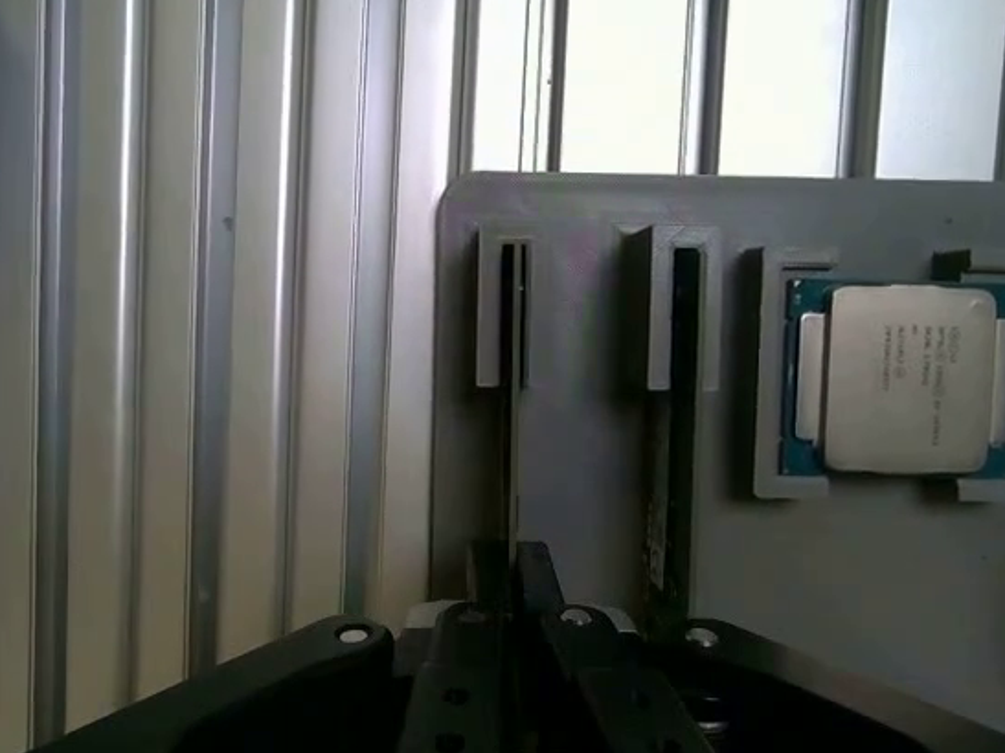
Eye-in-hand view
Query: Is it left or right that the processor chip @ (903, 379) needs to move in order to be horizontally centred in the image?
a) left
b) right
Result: a
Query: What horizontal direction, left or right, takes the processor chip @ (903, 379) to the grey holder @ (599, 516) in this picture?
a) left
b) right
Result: a
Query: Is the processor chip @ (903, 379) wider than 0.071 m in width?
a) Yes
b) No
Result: b
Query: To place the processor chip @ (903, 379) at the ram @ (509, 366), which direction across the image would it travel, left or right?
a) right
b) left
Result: b
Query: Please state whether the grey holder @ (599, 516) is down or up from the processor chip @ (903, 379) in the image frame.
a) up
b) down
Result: b
